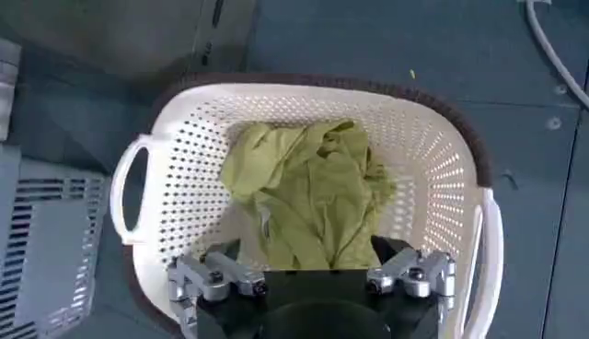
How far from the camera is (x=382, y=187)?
0.38 meters

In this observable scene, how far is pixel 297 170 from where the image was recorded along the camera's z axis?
0.38 m

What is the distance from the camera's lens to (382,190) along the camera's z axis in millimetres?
380

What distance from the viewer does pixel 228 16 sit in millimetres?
524

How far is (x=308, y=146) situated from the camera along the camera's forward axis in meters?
0.37

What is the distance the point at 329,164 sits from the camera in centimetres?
35.3

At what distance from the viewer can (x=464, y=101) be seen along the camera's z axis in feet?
1.45

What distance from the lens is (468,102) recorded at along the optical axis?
0.44 meters

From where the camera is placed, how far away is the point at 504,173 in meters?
0.43
